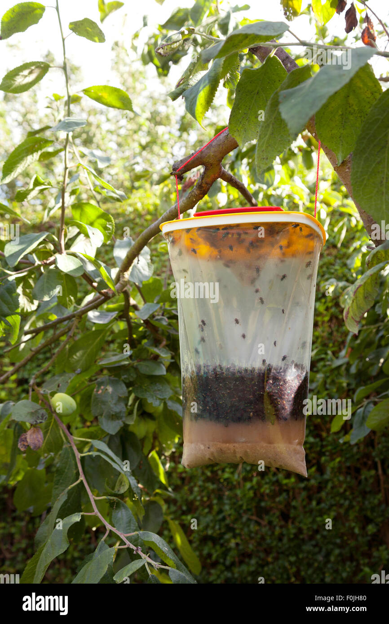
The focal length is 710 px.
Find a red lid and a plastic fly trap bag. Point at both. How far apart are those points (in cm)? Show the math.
Red lid: at (240, 210), depth ≈ 79.2 cm
Plastic fly trap bag: at (245, 332), depth ≈ 78.4 cm
Gap across the image ≈ 13.6 cm
Depth gap = 79.2 − 78.4 = 0.8 cm
Total distance = √(gap across the image² + depth gap²) = √(13.6² + 0.8²) = 13.6 cm
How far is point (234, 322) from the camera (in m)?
0.786
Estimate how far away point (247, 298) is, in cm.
78.1
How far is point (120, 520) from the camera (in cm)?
88.1
